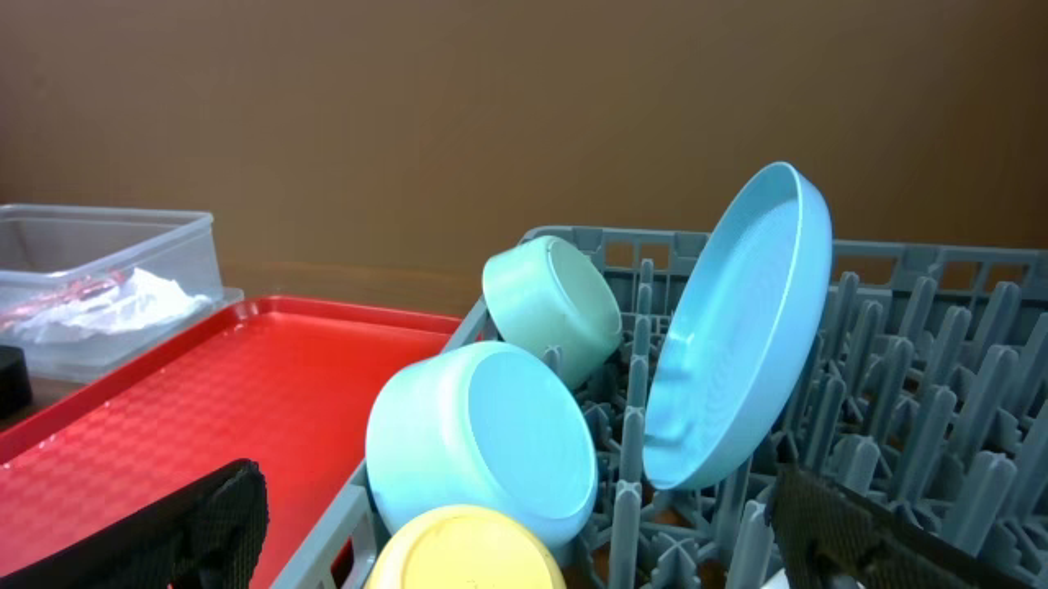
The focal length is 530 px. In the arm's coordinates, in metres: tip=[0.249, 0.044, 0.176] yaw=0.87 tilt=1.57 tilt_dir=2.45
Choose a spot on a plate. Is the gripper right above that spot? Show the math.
Plate: pixel (739, 342)
Where the gripper would land: below the picture
Gap right in the picture ≈ 0.131 m
Gap up in the picture ≈ 0.212 m
Picture right, in the arm's axes = (cos(yaw), sin(yaw)) = (cos(0.87), sin(0.87)) = (0.645, 0.764)
Picture up, in the arm's axes = (-sin(yaw), cos(yaw)) = (-0.764, 0.645)
Move = gap right × picture right + gap up × picture up = 0.131 × (0.645, 0.764) + 0.212 × (-0.764, 0.645) = (-0.077, 0.237) m
New position = tip + move = (0.249, 0.044) + (-0.077, 0.237) = (0.172, 0.281) m
Length of the move = √((-0.077)² + 0.237²) = 0.249 m
Lined up (within 0.02 m)? 0.249 ≥ 0.02, so no
